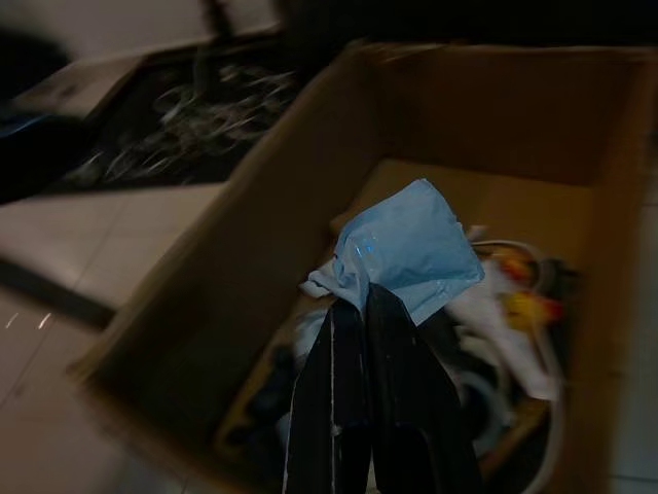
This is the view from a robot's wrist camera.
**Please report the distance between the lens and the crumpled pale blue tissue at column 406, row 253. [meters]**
around 0.120m

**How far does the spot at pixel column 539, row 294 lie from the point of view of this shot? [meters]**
around 0.353m

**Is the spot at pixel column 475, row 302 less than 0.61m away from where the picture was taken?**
yes

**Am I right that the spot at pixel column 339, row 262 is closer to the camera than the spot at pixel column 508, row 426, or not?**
yes

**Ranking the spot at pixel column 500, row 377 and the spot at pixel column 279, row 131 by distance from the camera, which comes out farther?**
the spot at pixel column 279, row 131

